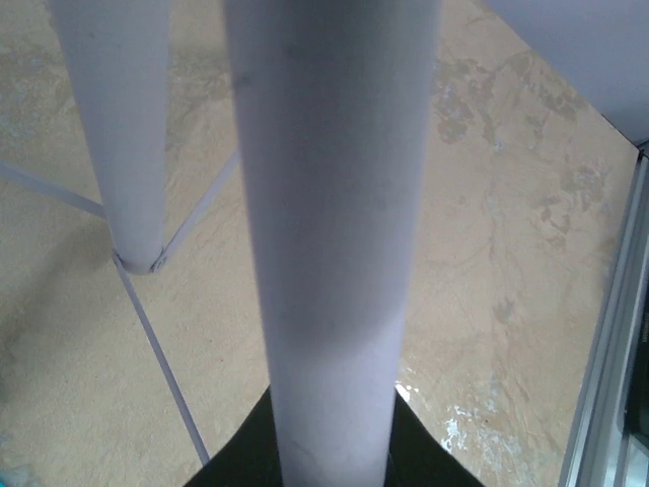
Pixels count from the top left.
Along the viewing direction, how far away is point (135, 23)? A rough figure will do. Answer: 8 cm.
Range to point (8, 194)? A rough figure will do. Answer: 20 cm.
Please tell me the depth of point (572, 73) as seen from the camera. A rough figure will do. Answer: 51 cm.
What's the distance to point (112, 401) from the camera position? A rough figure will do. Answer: 19 cm.
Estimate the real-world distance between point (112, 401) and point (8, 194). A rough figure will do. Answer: 12 cm.
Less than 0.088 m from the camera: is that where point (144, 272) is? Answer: Nope.
